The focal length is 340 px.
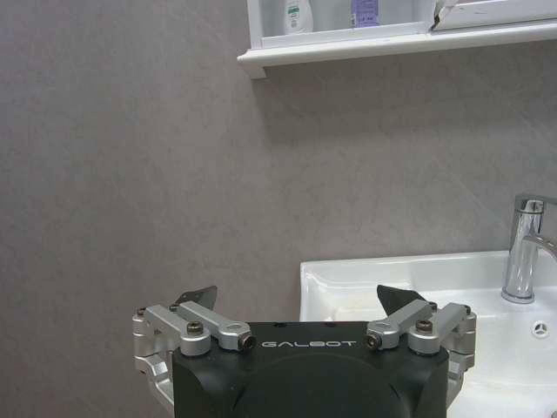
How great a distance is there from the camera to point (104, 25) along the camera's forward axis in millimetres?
638

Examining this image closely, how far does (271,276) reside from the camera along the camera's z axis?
0.721 metres

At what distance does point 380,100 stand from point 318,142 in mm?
138

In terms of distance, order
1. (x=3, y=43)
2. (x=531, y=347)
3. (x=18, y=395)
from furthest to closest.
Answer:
(x=18, y=395) > (x=3, y=43) > (x=531, y=347)

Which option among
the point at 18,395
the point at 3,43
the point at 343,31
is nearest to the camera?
the point at 343,31

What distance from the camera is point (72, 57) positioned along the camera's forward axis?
654 millimetres

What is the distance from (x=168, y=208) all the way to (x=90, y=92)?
27.0cm

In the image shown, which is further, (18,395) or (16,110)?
(18,395)

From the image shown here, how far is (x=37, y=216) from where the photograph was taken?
723 millimetres

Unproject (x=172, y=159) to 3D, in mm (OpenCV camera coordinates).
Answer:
(-214, -109, 682)

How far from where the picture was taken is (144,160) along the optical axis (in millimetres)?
686

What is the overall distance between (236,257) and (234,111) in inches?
11.54

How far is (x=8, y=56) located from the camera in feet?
2.169

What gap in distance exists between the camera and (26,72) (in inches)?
26.18

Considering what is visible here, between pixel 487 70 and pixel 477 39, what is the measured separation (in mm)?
146

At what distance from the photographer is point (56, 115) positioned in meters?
0.678

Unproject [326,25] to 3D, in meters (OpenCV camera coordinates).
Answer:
(0.084, -0.339, 0.610)

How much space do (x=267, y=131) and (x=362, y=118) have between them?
18.1cm

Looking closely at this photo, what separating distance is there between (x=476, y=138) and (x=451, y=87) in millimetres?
107

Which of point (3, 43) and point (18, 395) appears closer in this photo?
point (3, 43)

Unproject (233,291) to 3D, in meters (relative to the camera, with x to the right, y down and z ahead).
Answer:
(-0.099, 0.165, 0.734)

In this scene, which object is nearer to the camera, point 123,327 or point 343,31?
point 343,31

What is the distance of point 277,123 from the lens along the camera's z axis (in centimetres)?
65.4
